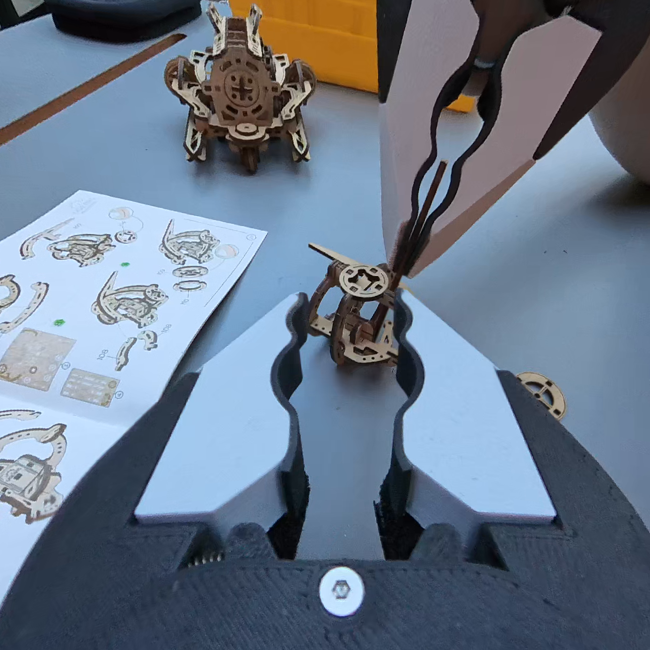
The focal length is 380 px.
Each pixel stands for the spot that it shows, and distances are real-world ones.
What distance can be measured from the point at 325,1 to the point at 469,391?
16.95 inches

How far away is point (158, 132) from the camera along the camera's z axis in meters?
0.343

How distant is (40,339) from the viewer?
0.194m

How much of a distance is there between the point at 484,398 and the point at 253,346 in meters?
0.061

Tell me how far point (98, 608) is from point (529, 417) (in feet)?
0.264

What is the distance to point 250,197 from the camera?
29.0 cm

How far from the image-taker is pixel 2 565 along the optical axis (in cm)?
13.8

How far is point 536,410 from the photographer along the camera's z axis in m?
0.079

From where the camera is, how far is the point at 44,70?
15.95 inches

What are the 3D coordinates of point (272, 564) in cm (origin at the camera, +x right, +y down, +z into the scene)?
(-0.7, 3.4, 5.3)

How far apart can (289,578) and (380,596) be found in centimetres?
1.2

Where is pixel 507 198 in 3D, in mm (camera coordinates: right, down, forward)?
(155, -106, 306)

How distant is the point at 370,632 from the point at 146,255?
24.1 centimetres

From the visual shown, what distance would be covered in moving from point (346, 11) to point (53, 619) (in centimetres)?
46.7

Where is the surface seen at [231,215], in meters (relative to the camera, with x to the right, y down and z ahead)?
(-0.065, -0.077, 0.276)

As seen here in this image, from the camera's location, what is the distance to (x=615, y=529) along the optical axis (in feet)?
0.186

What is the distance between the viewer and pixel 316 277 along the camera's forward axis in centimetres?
24.1

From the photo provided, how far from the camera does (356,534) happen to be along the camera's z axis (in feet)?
0.496
